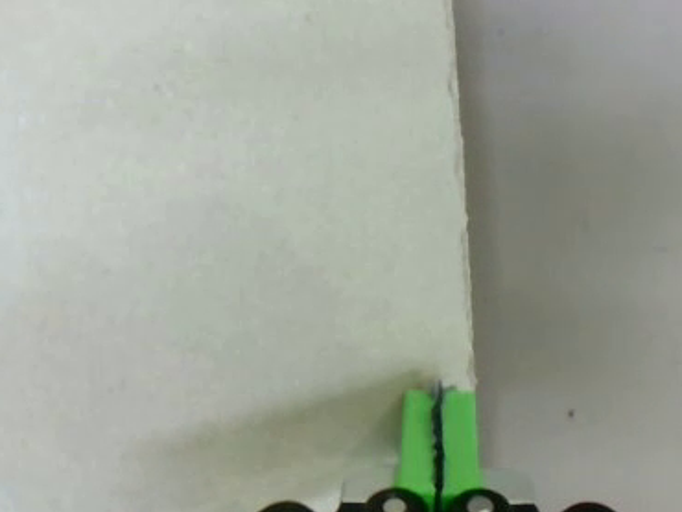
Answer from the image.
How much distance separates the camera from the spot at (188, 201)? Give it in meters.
~0.133 m
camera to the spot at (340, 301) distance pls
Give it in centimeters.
~14.1 cm
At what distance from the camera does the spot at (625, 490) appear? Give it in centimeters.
~19.8 cm
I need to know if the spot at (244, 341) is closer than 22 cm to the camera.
Yes
